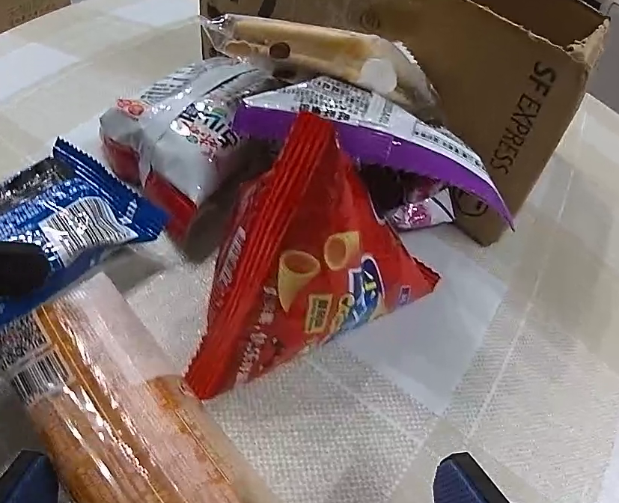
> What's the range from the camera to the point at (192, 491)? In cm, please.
9.5 cm
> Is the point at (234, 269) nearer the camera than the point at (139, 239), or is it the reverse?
The point at (234, 269)
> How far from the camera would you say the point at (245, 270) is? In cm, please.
12.7 cm
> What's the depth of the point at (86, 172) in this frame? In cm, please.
14.3 cm
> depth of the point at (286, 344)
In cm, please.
14.5 cm
